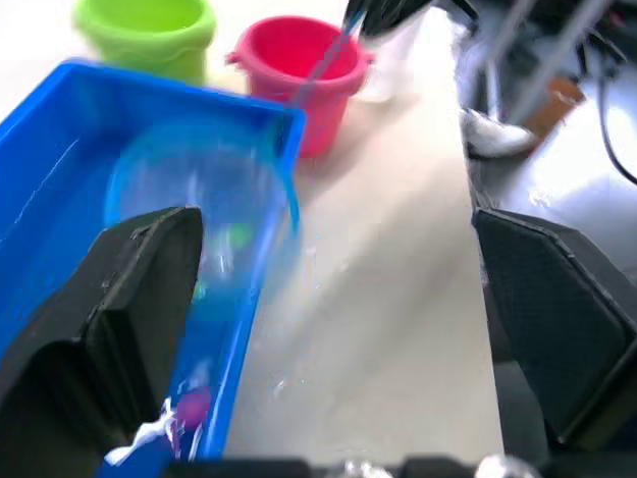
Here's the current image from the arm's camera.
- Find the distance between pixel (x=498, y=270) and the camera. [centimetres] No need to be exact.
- 9 centimetres
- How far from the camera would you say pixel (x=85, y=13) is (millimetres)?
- 336 millimetres
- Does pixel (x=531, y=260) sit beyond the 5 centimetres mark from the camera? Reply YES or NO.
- YES
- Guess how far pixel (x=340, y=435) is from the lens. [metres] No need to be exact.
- 0.25 metres
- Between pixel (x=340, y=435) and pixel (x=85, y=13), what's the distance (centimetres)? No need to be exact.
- 39 centimetres
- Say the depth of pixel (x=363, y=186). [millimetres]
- 402 millimetres
